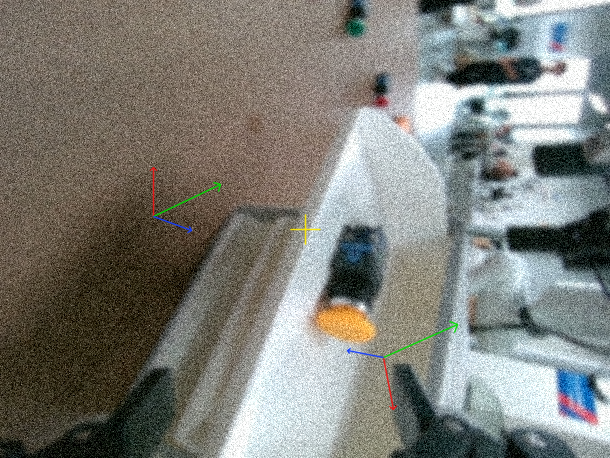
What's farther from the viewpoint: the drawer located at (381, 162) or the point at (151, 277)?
The point at (151, 277)
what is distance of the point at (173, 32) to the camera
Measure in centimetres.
38.0 cm
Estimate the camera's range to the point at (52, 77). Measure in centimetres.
28.3 cm
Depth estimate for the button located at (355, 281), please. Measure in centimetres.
26.0 cm
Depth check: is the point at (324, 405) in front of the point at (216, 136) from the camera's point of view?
Yes
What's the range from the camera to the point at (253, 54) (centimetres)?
49.8 cm
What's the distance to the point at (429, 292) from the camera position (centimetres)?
35.6 cm
